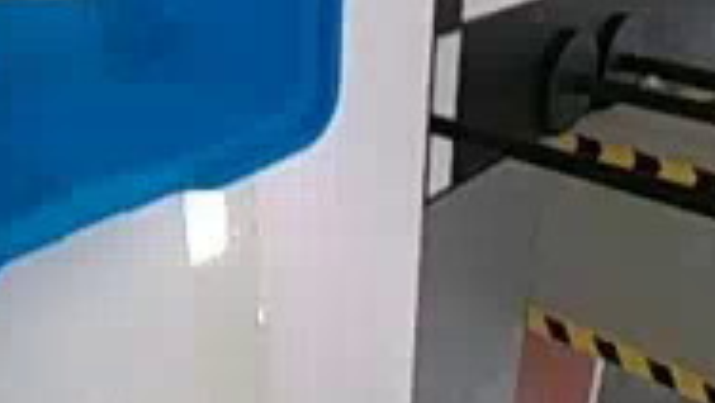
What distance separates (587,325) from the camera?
2.696m

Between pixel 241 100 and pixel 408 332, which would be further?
pixel 408 332

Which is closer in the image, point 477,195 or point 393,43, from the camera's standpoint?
point 393,43

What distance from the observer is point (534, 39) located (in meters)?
2.322

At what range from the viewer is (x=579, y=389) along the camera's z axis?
3.599m

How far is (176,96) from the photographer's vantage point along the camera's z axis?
1.112 feet

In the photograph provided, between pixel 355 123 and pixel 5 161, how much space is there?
243mm

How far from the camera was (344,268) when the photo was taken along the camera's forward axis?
1.740 ft

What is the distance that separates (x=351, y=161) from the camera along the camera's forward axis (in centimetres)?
50.1

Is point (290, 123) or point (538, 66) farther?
point (538, 66)

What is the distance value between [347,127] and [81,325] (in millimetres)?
190

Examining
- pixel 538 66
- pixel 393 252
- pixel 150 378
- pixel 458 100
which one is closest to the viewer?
pixel 150 378

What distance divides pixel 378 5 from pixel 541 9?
6.368 feet

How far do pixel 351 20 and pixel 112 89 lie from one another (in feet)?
0.552

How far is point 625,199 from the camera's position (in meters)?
2.492

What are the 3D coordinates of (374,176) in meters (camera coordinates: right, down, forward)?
(0.012, -0.015, 0.525)

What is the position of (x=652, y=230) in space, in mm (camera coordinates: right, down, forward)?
(899, 87, 2465)

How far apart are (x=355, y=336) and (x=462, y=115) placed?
162.1 cm

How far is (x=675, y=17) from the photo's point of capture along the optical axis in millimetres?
3196

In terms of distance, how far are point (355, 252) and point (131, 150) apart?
0.821 ft

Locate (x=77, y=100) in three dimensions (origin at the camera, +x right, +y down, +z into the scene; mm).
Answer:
(-107, -39, 323)

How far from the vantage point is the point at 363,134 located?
0.502 metres

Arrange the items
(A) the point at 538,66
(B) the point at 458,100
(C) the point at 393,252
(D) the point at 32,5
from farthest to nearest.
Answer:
(A) the point at 538,66 → (B) the point at 458,100 → (C) the point at 393,252 → (D) the point at 32,5
